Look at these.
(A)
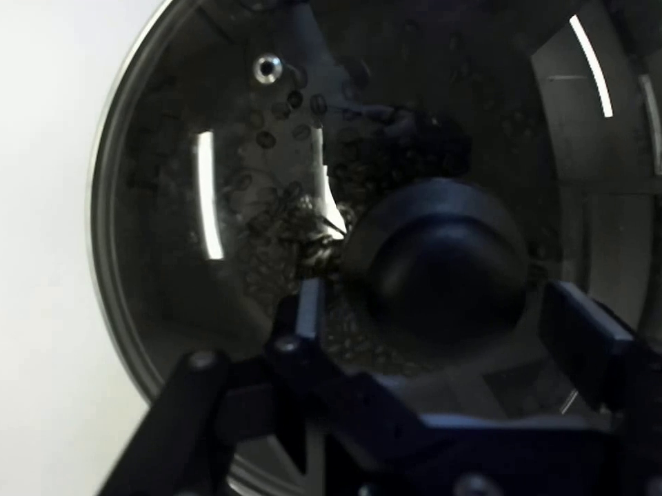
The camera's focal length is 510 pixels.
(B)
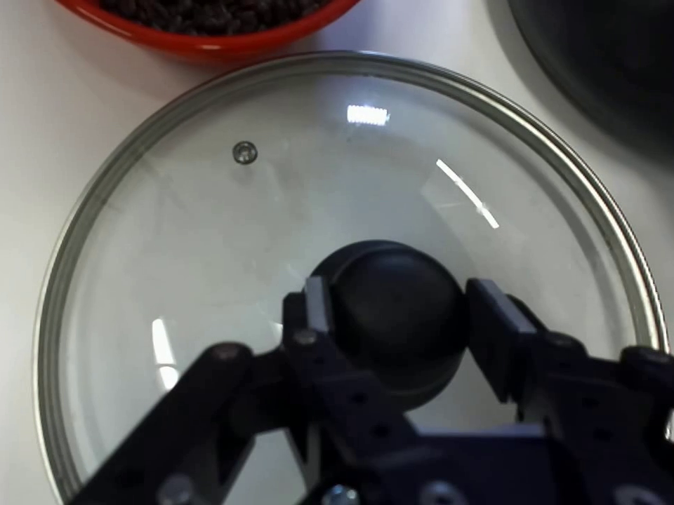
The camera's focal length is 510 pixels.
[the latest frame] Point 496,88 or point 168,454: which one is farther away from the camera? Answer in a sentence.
That would be point 496,88.

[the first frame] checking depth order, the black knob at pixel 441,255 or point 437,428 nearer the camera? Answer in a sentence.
The nearer one is point 437,428.

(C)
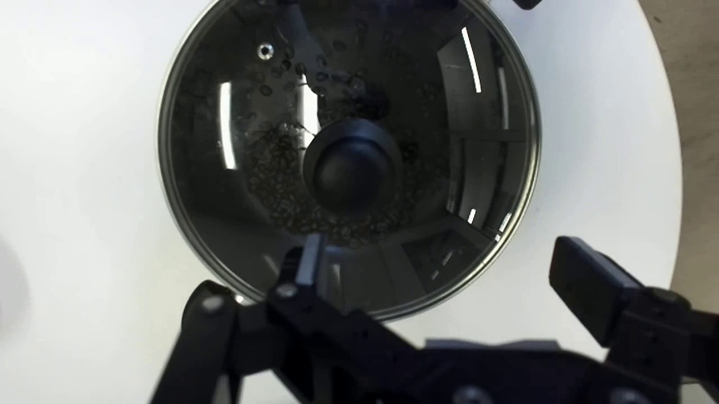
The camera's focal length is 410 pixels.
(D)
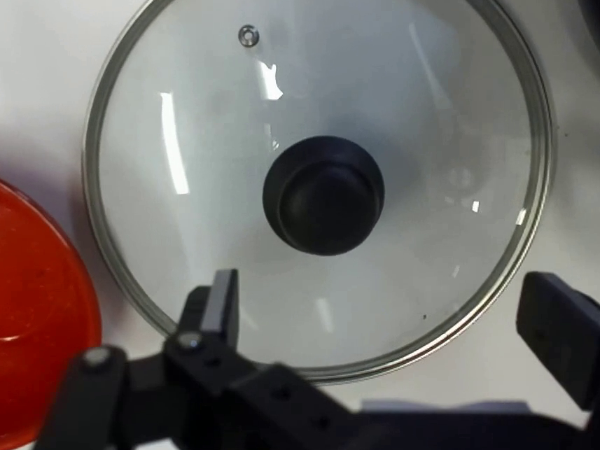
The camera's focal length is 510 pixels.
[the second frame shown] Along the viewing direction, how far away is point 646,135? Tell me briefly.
10.0 inches or so.

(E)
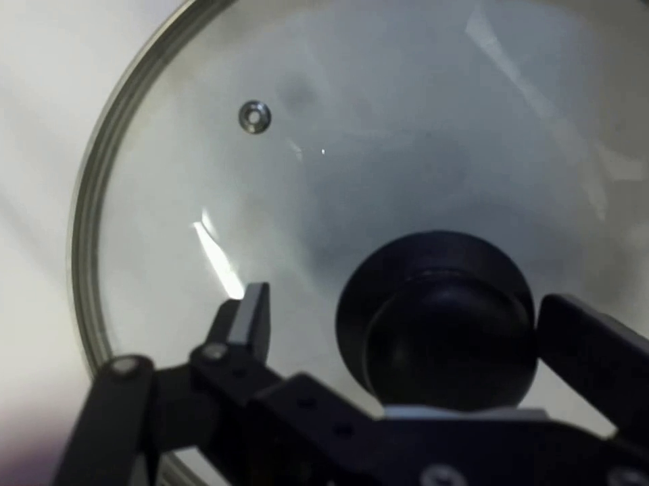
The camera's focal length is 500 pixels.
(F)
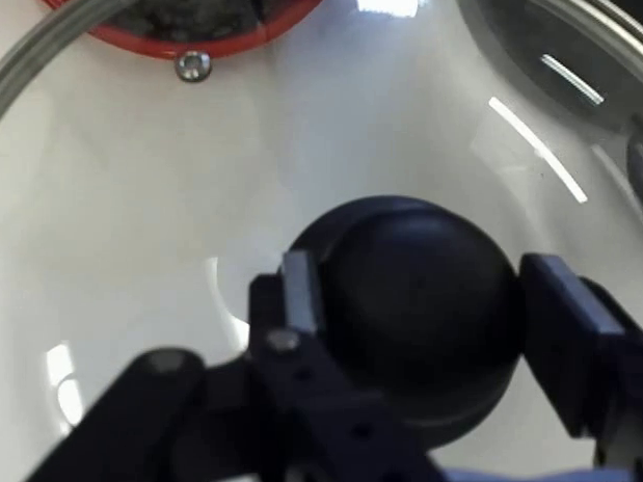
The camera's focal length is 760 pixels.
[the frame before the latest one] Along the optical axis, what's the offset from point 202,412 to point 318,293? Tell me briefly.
by 2.9 inches

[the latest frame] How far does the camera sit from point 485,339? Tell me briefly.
6.2 inches, roughly.

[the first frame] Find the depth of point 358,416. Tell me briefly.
About 3.6 inches from the camera.

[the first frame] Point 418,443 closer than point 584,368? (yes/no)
yes

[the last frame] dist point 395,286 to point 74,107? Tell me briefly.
roughly 4.5 inches

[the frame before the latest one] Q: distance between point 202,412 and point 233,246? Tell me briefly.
Roughly 3.1 inches in a straight line.

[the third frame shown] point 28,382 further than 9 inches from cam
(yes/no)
yes

